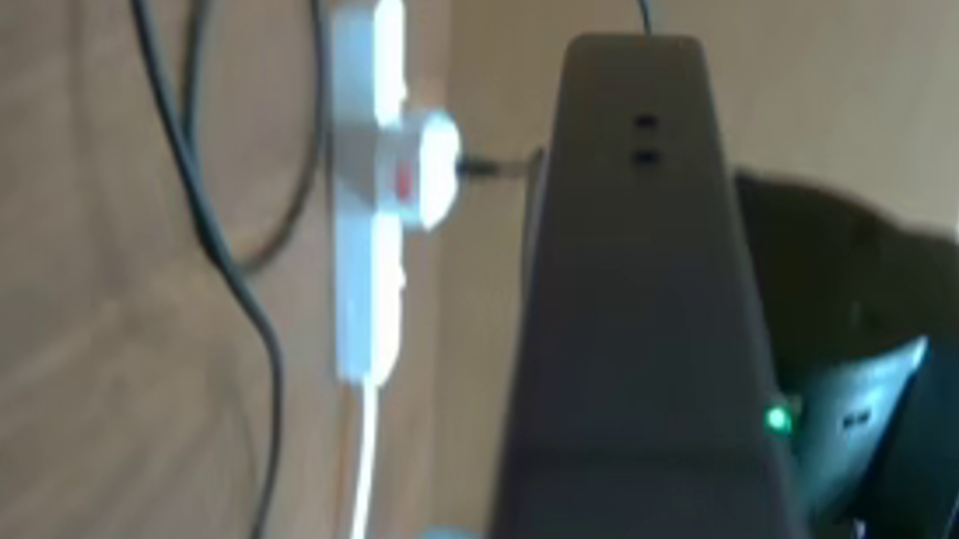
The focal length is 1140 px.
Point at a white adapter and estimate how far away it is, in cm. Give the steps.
Location: (393, 148)
Opposite edges: (336, 188), (455, 185)
Apparent size = √((455 − 336)² + (188 − 185)²) = 119 px
Actual size ≈ 6.0 cm
Depth = focal length × actual size / apparent size = 1140 × 6.0 / 119 = 57.5 cm
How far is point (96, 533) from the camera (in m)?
0.34
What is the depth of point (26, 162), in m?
0.28
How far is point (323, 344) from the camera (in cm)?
59.5
